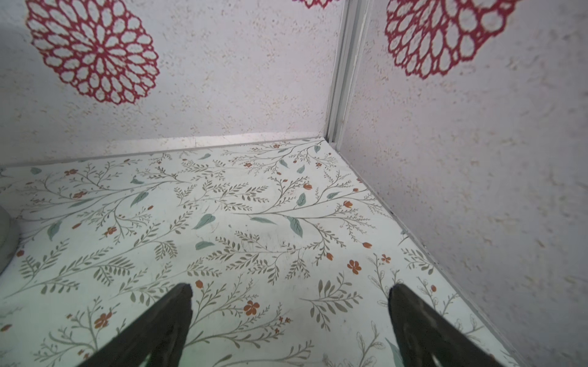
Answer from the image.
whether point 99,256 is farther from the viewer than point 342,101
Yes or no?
no
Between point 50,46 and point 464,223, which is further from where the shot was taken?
point 50,46
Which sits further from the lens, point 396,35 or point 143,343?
point 396,35
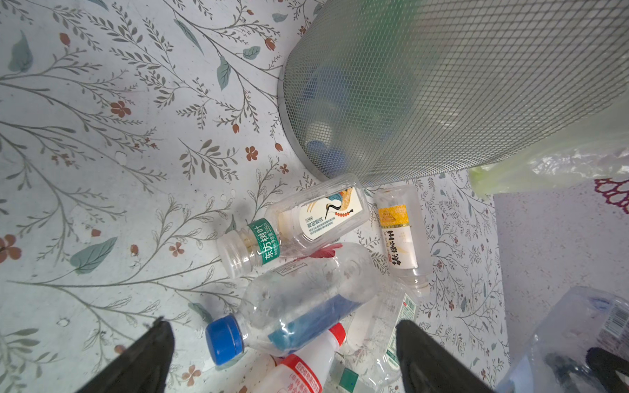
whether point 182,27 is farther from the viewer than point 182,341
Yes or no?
yes
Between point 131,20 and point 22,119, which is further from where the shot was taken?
point 131,20
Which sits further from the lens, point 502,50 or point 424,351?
point 502,50
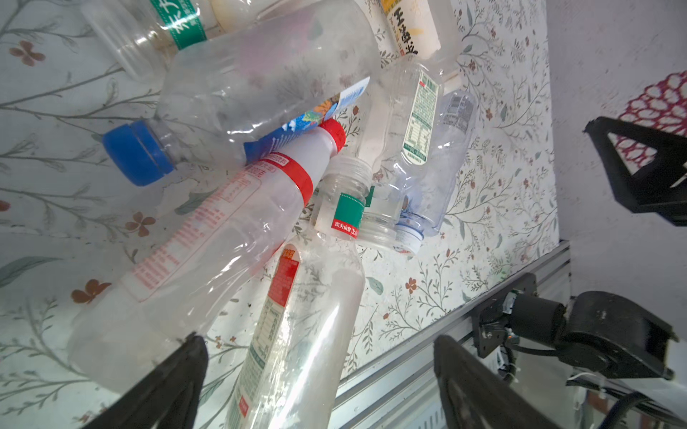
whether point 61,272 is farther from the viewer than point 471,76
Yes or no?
no
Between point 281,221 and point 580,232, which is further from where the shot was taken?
point 580,232
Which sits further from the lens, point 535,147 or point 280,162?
point 535,147
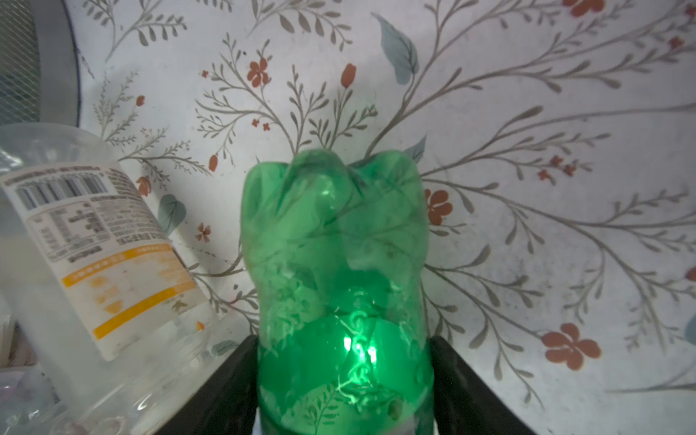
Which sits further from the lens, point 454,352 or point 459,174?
point 459,174
